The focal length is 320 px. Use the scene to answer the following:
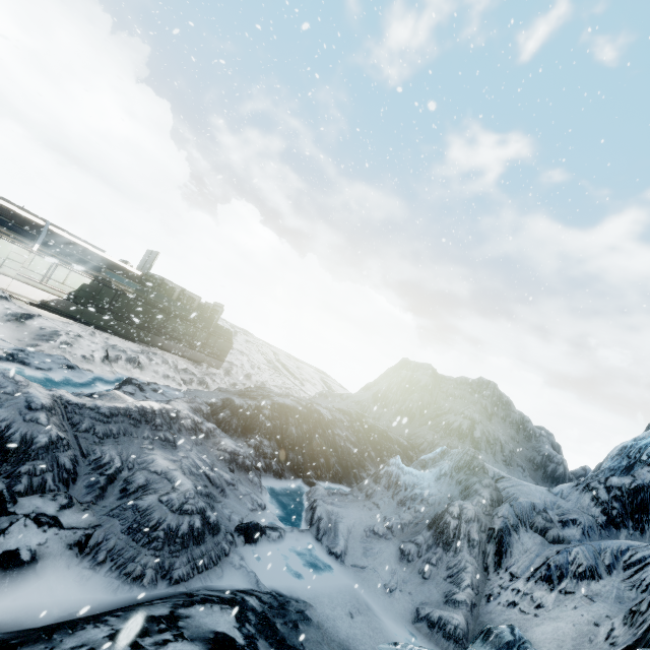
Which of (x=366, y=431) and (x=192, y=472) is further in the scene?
(x=366, y=431)

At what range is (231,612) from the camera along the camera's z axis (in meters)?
5.29

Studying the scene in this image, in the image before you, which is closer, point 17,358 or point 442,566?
point 442,566

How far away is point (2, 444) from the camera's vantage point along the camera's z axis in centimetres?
630

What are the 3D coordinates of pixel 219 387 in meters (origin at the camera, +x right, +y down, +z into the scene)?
(-7.74, 4.60, 23.94)

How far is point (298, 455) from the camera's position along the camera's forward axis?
16141mm

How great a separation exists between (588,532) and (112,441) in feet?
45.9

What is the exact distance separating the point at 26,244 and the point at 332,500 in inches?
844

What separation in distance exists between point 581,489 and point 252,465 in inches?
461

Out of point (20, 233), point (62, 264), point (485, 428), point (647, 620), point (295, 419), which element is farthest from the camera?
point (485, 428)

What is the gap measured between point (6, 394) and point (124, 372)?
11538 mm

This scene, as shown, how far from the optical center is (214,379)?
23.9 metres

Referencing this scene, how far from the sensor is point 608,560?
841 cm

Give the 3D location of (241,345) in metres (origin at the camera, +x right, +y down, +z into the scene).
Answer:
(-11.80, 2.93, 45.78)

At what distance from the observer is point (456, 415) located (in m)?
29.0

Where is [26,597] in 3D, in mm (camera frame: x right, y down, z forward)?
(-4529, 4143, 4938)

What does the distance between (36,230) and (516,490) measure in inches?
1119

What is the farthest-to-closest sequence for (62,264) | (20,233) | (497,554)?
(20,233) → (62,264) → (497,554)

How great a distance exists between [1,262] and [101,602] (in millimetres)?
20177

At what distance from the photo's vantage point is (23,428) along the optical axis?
22.1 feet

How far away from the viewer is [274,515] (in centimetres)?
1064

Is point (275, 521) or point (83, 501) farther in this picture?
point (275, 521)

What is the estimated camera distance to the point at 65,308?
784 inches
